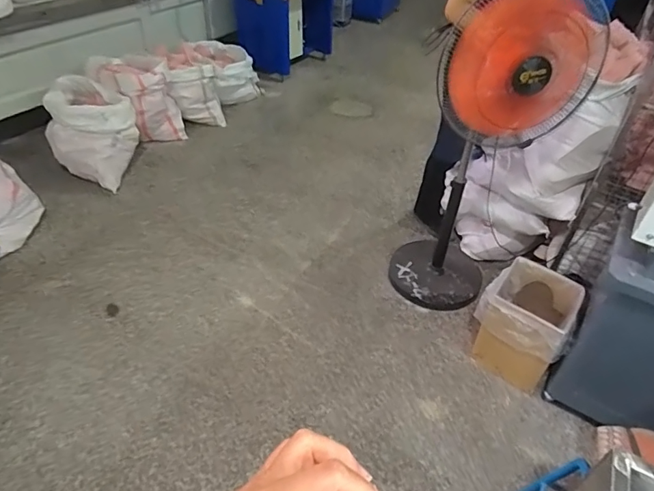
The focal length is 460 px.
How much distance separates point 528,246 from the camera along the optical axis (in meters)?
2.160

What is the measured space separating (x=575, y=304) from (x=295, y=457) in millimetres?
1610

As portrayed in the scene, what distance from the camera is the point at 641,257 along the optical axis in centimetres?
123.0

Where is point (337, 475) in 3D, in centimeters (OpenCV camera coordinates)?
(0.6, 13.3, 26.6)

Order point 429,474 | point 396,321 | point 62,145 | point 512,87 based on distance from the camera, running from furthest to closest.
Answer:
point 62,145, point 396,321, point 429,474, point 512,87

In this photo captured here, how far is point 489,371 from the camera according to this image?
1770 millimetres

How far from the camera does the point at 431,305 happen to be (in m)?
2.012

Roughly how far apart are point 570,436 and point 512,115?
113.7cm

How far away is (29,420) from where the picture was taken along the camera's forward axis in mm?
1567

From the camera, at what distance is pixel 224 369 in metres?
1.723

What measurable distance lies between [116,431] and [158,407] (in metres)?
0.144

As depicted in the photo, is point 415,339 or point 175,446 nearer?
point 175,446

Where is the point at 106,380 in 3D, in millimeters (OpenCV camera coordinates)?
(-799, 490, 1688)

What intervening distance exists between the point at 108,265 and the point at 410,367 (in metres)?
1.446

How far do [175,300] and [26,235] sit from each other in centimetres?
83.8

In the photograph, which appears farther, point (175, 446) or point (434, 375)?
point (434, 375)

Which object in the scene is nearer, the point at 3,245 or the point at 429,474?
the point at 429,474

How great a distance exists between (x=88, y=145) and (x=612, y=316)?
2533mm

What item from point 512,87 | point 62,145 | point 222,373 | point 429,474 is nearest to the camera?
point 512,87

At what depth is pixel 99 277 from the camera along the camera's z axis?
82.30 inches

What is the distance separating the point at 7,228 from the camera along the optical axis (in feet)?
6.868

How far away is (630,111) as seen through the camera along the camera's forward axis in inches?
63.98

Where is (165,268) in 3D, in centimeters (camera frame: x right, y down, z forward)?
(-74.9, 10.8, 215.2)
